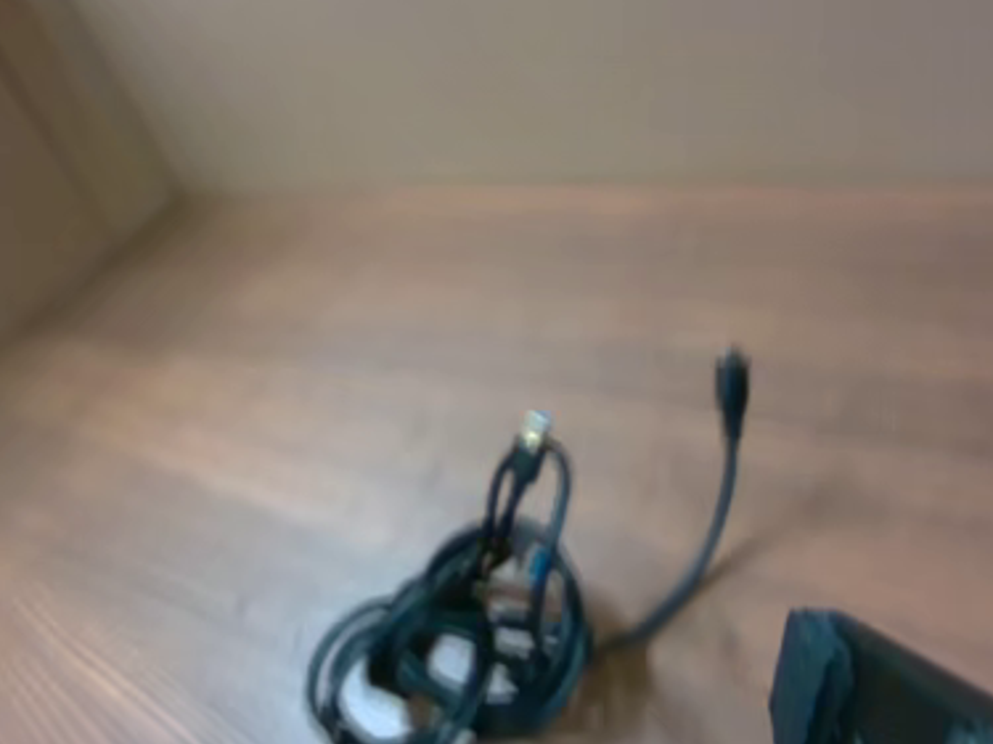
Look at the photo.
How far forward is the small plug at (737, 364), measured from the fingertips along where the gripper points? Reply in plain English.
About 11.6 inches, forward only.
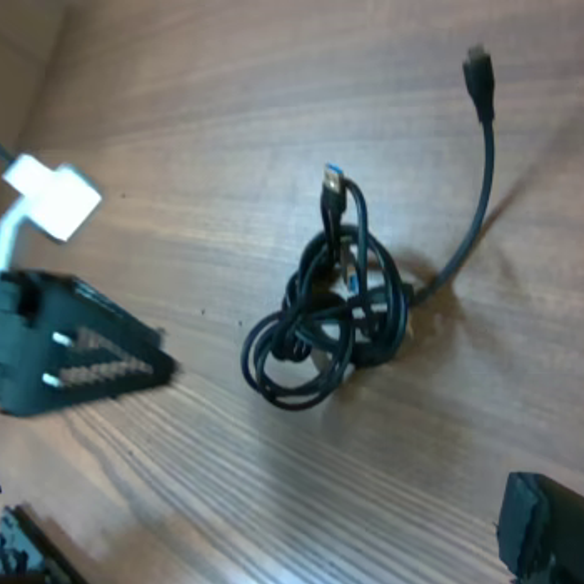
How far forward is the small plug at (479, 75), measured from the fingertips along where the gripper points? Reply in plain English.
About 10.6 inches, forward only.
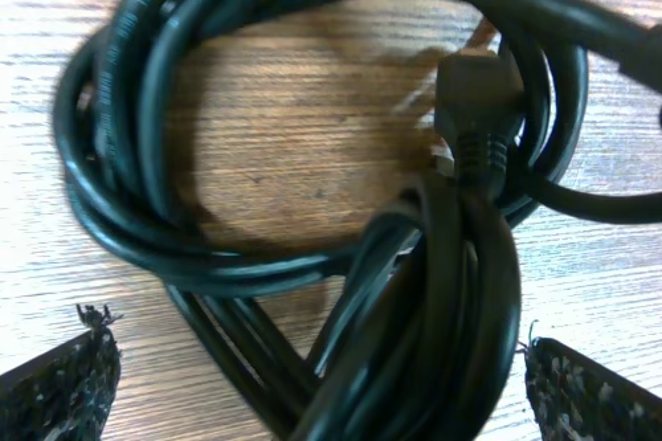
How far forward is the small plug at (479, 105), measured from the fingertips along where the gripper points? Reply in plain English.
About 1.3 inches, forward only.
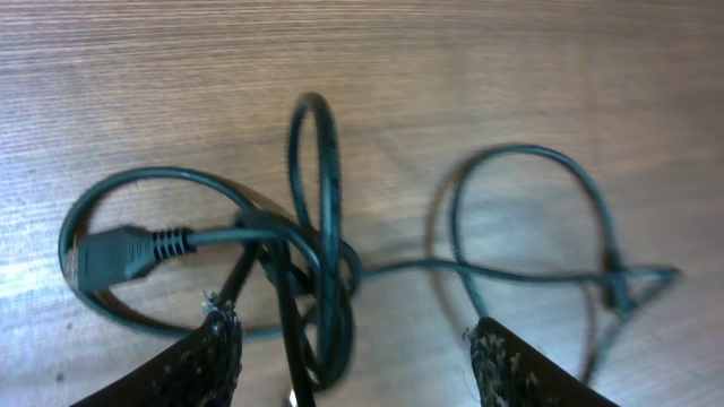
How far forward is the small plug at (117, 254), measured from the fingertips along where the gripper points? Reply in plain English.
About 1.4 inches, forward only.
